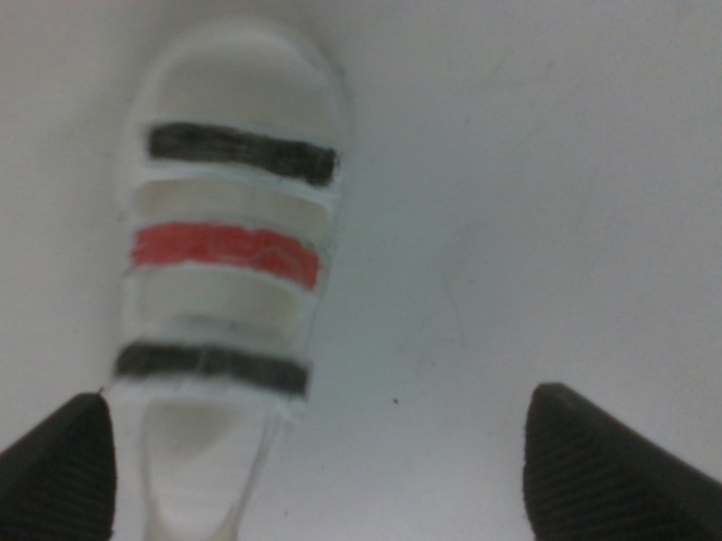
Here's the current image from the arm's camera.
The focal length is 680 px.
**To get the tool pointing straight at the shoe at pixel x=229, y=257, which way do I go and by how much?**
left 1.9 cm; up 2.1 cm

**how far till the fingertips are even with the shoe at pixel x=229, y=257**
approximately 4.1 cm

